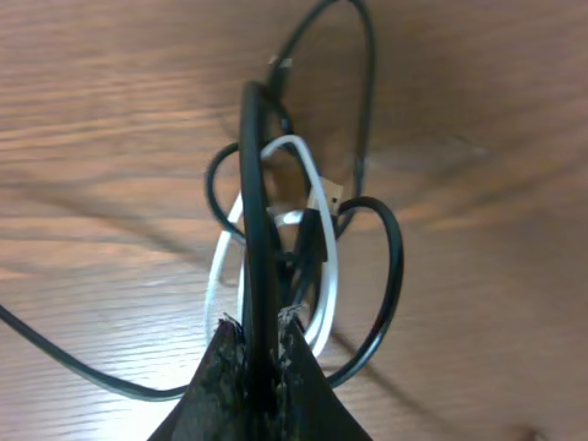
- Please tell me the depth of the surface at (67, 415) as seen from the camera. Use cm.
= 22.8
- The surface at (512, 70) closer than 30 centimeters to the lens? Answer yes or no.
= Yes
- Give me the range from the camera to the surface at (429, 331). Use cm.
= 24.7
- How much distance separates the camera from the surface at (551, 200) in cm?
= 25.4
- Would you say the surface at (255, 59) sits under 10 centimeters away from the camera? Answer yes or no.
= No
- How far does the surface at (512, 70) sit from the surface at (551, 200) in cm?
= 8.1
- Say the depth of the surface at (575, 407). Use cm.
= 25.5
